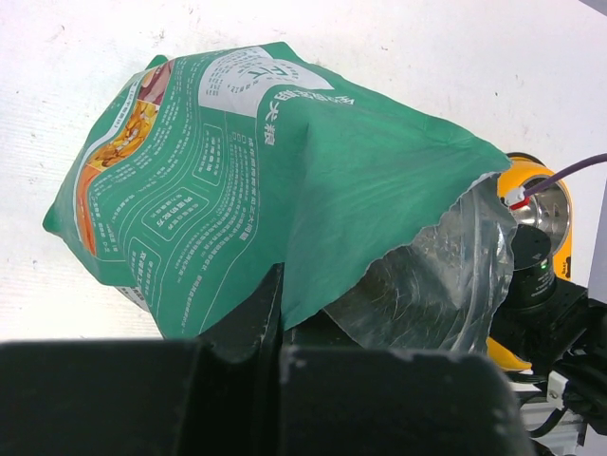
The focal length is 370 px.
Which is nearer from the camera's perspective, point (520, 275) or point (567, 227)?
point (520, 275)

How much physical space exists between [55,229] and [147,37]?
0.229 meters

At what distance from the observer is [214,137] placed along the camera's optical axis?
0.184 metres

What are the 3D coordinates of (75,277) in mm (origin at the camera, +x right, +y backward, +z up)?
(-247, -403, -50)

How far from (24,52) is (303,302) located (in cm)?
43.7

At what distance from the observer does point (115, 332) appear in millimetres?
422

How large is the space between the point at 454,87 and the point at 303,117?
1.684 ft

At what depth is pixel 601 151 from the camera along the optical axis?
0.703m

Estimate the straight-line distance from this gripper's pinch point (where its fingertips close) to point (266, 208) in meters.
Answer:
0.029

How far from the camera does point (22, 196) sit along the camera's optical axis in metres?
0.379

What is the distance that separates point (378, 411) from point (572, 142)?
824mm

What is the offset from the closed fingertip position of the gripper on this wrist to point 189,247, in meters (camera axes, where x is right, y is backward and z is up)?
(-0.047, -0.022, 0.010)

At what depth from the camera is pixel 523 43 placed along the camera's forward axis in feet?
1.991

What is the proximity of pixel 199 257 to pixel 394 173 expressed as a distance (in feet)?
0.302

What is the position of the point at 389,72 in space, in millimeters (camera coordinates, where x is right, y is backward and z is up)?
(124, -522, 224)

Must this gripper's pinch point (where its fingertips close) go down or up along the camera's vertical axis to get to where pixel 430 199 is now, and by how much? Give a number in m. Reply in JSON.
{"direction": "up", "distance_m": 0.028}

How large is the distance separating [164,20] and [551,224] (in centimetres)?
65.2

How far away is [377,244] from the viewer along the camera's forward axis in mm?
105

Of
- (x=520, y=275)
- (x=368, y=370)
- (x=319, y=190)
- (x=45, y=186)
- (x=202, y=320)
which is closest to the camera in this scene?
(x=368, y=370)

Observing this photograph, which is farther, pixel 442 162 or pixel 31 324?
pixel 31 324

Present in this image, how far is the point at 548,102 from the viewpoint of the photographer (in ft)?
2.099

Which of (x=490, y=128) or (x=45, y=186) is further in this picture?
(x=490, y=128)

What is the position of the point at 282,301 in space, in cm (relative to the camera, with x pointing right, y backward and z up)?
(-0.5, -10.3, -1.9)

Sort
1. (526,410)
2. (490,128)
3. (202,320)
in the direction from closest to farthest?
(202,320) < (490,128) < (526,410)

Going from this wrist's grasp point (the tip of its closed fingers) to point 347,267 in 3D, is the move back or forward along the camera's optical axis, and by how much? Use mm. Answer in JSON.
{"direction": "back", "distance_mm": 48}

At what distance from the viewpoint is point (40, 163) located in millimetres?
382

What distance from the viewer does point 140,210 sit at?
0.650 feet
